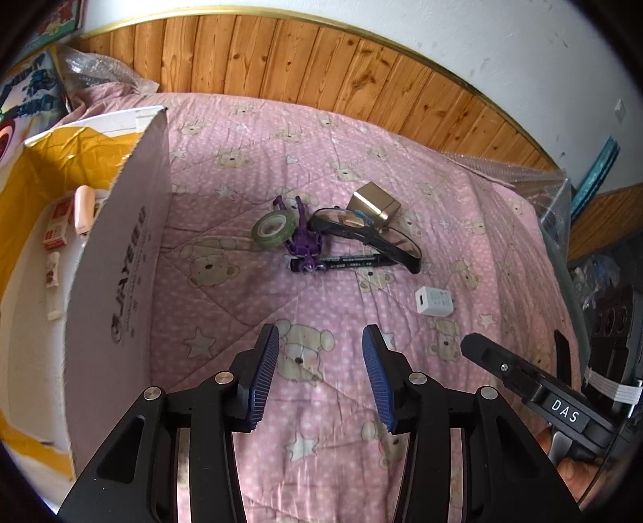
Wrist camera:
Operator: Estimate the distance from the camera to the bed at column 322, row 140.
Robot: Close to 17.1 inches.
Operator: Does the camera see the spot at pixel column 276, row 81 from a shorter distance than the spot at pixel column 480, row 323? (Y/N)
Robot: N.
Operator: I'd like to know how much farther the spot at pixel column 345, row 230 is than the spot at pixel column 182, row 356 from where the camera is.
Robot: 3.9 inches.
